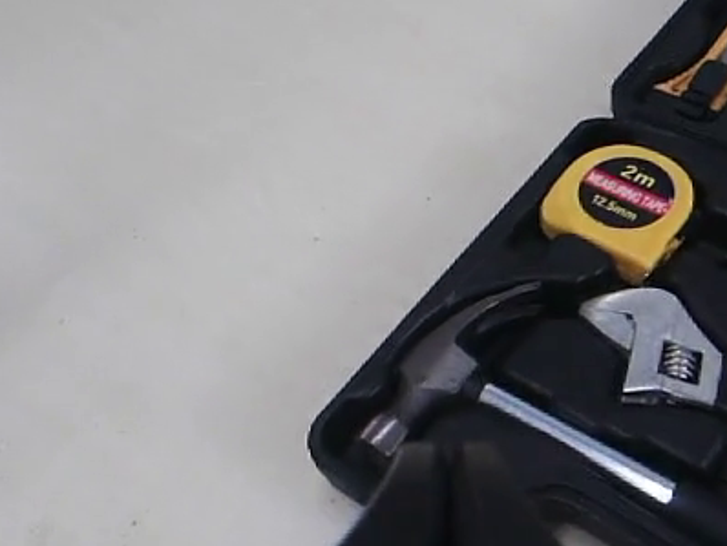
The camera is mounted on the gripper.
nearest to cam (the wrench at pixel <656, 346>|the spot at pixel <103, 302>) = wrench at pixel <656, 346>
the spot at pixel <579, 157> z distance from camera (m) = 0.401
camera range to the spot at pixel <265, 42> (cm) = 55.9
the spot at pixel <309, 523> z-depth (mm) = 349
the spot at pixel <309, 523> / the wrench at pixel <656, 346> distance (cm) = 15.0
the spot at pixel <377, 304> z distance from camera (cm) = 41.2
